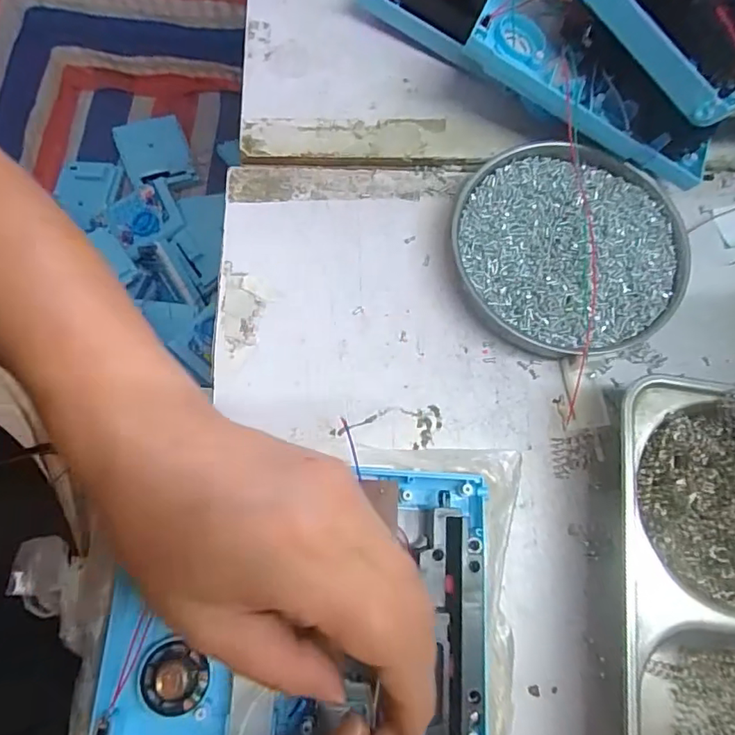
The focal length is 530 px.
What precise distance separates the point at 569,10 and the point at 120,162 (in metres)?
0.991

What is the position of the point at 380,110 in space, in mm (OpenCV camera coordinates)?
(9, -171, 351)

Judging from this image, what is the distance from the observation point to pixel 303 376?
0.306 meters

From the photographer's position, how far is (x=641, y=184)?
0.329 metres

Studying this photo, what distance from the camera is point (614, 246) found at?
1.050 feet

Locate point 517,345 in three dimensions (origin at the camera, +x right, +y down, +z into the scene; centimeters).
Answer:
(8.9, -1.3, 31.4)

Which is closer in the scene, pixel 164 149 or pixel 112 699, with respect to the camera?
pixel 112 699

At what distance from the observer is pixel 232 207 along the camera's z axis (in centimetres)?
33.6

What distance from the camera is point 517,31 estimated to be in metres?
0.325

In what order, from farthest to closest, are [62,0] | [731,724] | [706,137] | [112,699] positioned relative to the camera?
[62,0] > [706,137] > [731,724] > [112,699]

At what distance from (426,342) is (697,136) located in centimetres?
20.6

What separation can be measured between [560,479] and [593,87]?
23.5 cm

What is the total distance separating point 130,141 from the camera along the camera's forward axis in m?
1.077

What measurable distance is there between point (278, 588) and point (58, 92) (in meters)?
1.331

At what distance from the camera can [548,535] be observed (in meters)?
0.286

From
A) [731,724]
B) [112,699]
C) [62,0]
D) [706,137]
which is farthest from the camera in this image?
[62,0]

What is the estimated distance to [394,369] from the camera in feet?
1.015

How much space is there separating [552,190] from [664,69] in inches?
3.21

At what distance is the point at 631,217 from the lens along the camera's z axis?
32.4 cm

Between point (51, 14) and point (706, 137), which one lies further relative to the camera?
point (51, 14)

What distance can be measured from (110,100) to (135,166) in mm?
178

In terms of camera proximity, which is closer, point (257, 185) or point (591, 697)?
point (591, 697)

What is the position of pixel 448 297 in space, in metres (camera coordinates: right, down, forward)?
(0.049, -0.043, 0.324)
